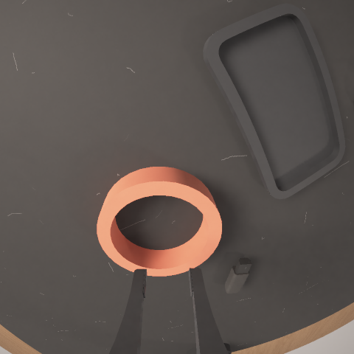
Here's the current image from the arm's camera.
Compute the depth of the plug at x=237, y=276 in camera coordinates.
209 millimetres

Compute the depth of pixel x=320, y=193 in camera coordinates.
190 millimetres

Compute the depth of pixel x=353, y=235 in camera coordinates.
231 millimetres

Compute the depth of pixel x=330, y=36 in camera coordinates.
124 millimetres

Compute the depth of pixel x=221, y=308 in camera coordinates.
263 millimetres

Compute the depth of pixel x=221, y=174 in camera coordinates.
171 millimetres

